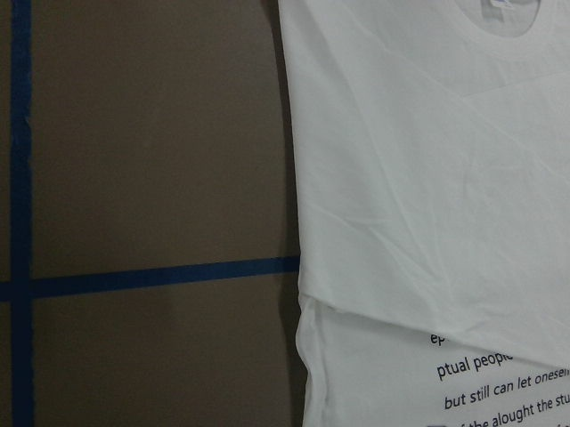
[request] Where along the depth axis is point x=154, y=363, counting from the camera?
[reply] Around 8.8 in.
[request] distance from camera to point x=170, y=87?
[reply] Around 10.3 in.
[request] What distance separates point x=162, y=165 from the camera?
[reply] Around 9.8 in.
